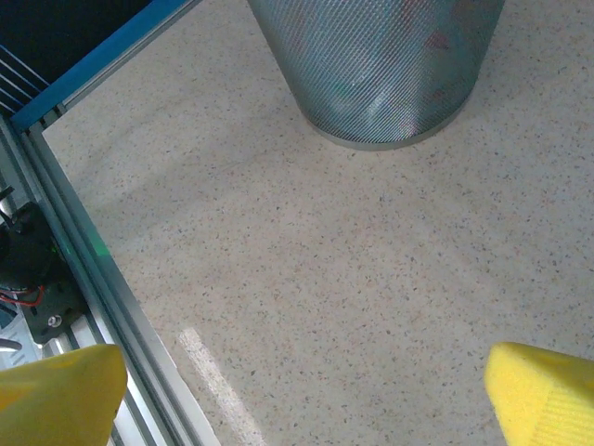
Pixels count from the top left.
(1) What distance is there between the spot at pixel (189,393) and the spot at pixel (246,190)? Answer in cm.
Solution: about 22.7 cm
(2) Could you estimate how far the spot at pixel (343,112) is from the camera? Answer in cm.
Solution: about 35.9 cm
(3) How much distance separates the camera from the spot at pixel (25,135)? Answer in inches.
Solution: about 23.3 in
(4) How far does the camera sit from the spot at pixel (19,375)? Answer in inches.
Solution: about 2.9 in
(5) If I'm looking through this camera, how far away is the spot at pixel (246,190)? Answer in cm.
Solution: about 43.2 cm
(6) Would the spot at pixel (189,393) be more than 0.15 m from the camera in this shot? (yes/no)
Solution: yes
